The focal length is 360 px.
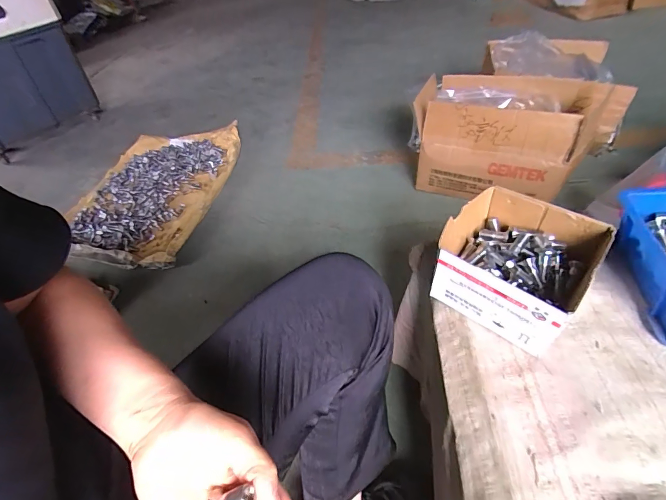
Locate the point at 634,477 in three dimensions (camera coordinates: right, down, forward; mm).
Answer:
(247, 186, 336)

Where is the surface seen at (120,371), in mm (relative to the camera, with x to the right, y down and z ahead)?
(-163, 91, 264)

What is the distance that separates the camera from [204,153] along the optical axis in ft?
4.53

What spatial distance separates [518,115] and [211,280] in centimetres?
84.9

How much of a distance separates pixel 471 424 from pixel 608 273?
26.9 centimetres

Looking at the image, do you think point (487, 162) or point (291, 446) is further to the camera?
point (487, 162)

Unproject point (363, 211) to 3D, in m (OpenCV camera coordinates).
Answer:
(0.084, -0.121, 1.081)

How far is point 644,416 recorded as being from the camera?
14.25 inches

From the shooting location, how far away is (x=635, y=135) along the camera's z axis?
1.19 meters

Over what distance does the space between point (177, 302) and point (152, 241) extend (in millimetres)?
262

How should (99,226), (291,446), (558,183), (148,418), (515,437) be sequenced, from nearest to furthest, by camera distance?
(148,418) → (515,437) → (291,446) → (558,183) → (99,226)

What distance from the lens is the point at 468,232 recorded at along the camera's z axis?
0.49 m

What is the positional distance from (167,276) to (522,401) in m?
0.84

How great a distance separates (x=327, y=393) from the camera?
14.56 inches

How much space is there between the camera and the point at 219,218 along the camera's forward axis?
1117mm

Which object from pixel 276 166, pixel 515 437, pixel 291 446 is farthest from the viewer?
pixel 276 166

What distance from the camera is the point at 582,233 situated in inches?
17.21

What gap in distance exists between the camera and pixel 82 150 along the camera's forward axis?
173.4cm

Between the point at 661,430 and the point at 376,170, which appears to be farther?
the point at 376,170

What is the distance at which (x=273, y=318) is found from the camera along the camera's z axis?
0.37m

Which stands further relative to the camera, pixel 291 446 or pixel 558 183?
pixel 558 183

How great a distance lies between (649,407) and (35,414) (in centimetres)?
48.6

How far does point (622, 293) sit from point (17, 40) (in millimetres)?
2351
